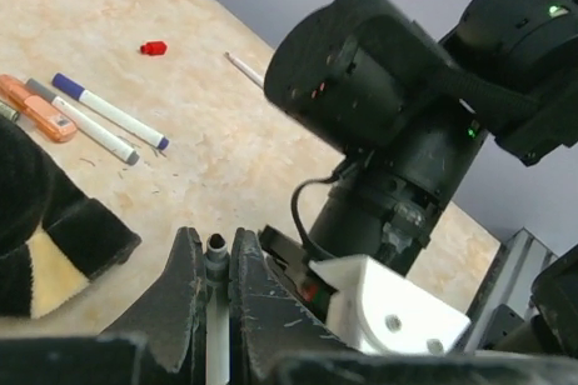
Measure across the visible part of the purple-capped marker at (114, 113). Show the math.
Real span ≈ 12.5 cm
Edges: (53, 77), (167, 145)
Span in the image = √((167 − 53)² + (145 − 77)²) = 133 px
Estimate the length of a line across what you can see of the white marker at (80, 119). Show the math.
Real span ≈ 12.3 cm
Edges: (28, 81), (138, 162)
Span in the image = √((138 − 28)² + (162 − 81)²) = 137 px
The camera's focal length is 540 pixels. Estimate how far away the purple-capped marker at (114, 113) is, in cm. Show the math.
Depth = focal length × real span / span in the image = 540 × 12.5 / 133 = 50.8 cm
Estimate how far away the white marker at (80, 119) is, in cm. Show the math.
Depth = focal length × real span / span in the image = 540 × 12.3 / 137 = 48.5 cm
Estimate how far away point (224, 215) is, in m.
0.488
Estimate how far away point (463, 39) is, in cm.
27.4
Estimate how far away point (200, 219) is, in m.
0.470
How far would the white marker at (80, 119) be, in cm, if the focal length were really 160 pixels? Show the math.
Depth = focal length × real span / span in the image = 160 × 12.3 / 137 = 14.4 cm
